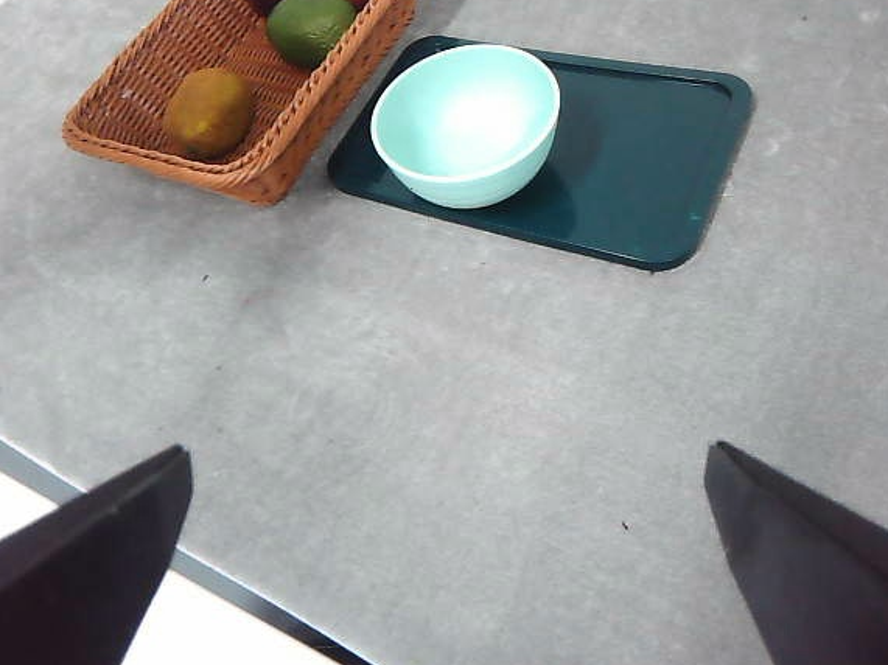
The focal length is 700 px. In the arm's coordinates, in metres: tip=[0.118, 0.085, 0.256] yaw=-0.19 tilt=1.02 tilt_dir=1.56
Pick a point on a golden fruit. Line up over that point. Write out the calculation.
Golden fruit: at (210, 111)
Where the gripper would land: below the picture
Error right in the picture ≈ -0.222 m
Error up in the picture ≈ 0.355 m
Picture right, in the arm's axes = (cos(yaw), sin(yaw)) = (cos(-0.19), sin(-0.19)) = (0.982, -0.189)
Picture up, in the arm's axes = (-sin(yaw), cos(yaw)) = (0.189, 0.982)
Move = error right × picture right + error up × picture up = -0.222 × (0.982, -0.189) + 0.355 × (0.189, 0.982) = (-0.151, 0.391) m
New position = tip + move = (0.118, 0.085) + (-0.151, 0.391) = (-0.033, 0.476) m
Length of the move = √((-0.151)² + 0.391²) = 0.419 m
Lined up already (within 0.02 m)? 0.419 ≥ 0.02, so no
